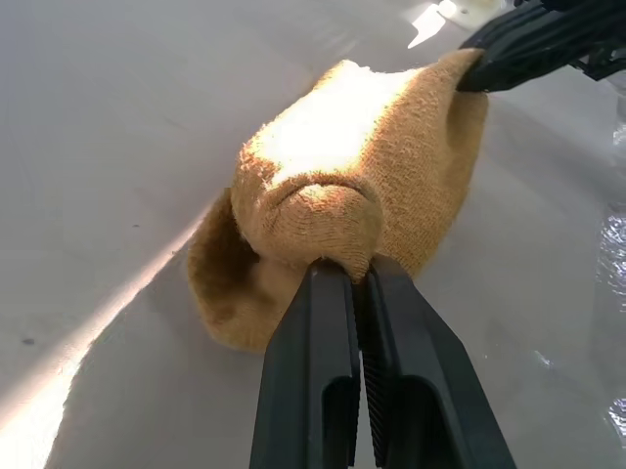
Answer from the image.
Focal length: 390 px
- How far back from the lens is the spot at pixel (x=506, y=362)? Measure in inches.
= 5.8
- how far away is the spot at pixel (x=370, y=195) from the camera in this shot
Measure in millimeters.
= 93
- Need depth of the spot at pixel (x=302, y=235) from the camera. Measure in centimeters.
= 8.6
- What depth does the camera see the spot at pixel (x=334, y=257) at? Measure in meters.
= 0.085
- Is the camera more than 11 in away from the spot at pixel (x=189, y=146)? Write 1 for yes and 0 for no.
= 0
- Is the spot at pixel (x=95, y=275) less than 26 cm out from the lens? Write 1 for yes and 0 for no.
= 1
